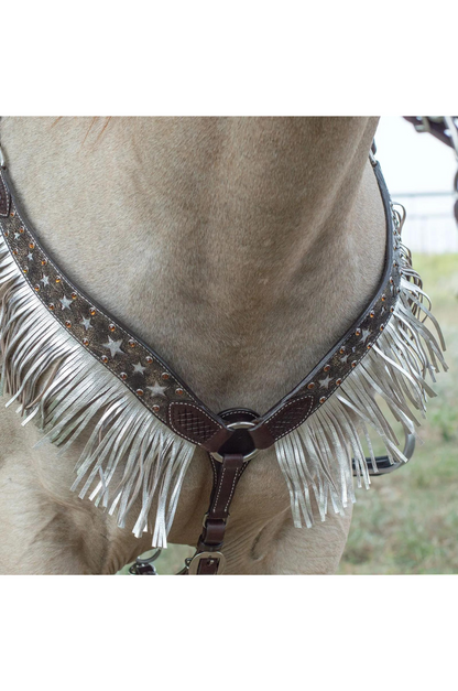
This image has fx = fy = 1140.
Query: How far is the dark brown leather strap located at (217, 515) away from pixel (285, 308), in feet?
Result: ~0.9 ft.
Query: What distance is the dark brown leather strap located at (217, 515) from the camera at, in feet?
Result: ~4.3 ft.
Query: How far is pixel (339, 470) away from the tooled leather panel located at (346, 345), in feet?
Result: ~0.5 ft.
Query: How much distance separates the camera from the tooled leather panel located at (346, 345), in feet?
Result: ~4.1 ft.
Query: Report the depth value at pixel (94, 324). Report lengths in feet.
Result: ~4.0 ft.
Query: Length of the straight line joining pixel (94, 324) and pixel (177, 289), in feet?
Result: ~0.3 ft.
